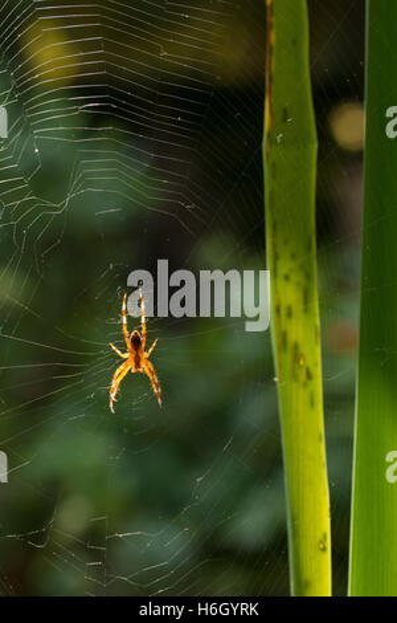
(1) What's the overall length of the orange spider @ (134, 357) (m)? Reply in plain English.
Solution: Along its longest axis, the orange spider @ (134, 357) measures 0.030 m.
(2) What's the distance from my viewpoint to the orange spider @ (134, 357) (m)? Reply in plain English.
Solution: The distance between the lens and the orange spider @ (134, 357) is 0.300 m.
